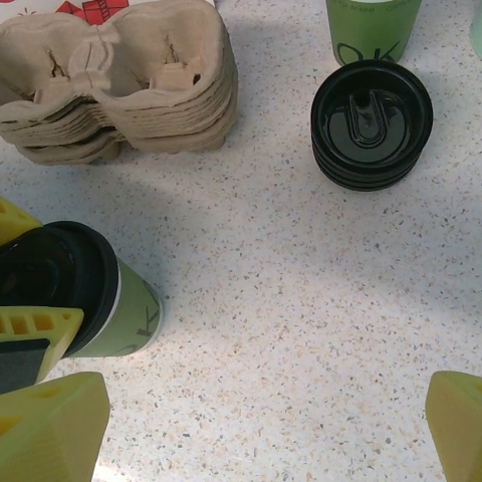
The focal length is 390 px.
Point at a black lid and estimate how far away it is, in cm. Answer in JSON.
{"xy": [372, 115], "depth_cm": 31.0}
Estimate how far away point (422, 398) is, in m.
0.278
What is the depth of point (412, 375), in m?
0.284
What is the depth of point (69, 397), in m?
0.076
